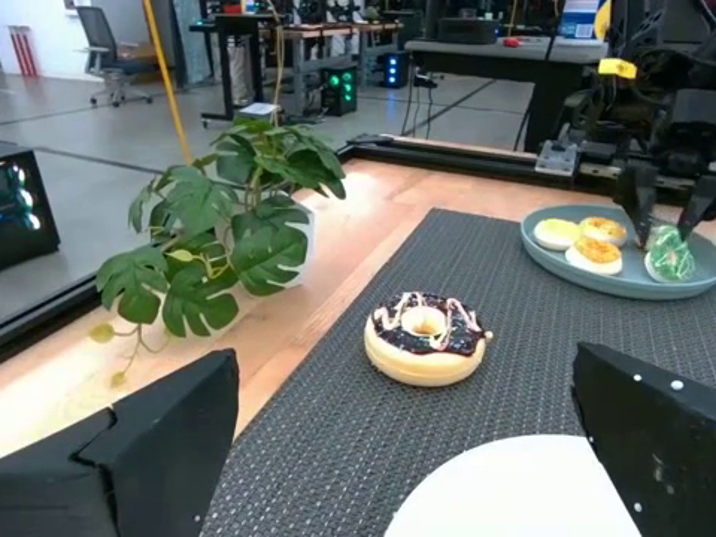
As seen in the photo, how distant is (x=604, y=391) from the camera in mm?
92

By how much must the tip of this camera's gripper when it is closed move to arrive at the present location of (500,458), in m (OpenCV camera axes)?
(0.062, 0.076, 0.134)

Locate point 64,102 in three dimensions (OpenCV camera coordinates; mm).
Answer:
(-3066, -1738, 5022)

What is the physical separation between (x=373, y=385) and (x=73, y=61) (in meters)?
6.484

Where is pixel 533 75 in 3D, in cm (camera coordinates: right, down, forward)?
(38.6, -42.5, 106.3)

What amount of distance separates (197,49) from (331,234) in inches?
215.06

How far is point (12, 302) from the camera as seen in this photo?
6.172 ft

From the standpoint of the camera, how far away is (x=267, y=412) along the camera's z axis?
0.293 m

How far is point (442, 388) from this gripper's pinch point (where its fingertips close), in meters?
0.219

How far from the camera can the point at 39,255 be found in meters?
2.269

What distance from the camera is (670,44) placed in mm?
476

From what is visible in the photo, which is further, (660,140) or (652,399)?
(660,140)

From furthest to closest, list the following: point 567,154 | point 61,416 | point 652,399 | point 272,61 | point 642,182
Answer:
point 272,61 → point 567,154 → point 642,182 → point 61,416 → point 652,399

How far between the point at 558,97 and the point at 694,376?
87.1 centimetres

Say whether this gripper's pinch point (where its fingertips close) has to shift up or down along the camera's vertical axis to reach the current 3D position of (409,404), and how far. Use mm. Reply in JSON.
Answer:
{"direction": "down", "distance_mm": 65}

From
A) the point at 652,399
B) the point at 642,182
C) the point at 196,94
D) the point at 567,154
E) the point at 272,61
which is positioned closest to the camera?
the point at 652,399

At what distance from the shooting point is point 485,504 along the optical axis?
0.224m

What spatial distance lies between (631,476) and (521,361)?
268 millimetres

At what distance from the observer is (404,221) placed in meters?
0.564

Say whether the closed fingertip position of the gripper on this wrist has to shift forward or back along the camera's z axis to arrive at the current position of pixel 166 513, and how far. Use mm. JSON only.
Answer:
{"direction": "back", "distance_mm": 36}

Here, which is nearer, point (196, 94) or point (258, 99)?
point (258, 99)

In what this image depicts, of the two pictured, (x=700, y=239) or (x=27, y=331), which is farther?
(x=700, y=239)

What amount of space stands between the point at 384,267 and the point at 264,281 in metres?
0.158

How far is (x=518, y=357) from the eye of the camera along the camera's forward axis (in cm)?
34.6

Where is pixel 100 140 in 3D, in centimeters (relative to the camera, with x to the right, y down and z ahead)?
(-212.7, -105.3, 397.6)

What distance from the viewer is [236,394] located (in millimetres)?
102

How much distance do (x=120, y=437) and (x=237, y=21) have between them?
4226 mm
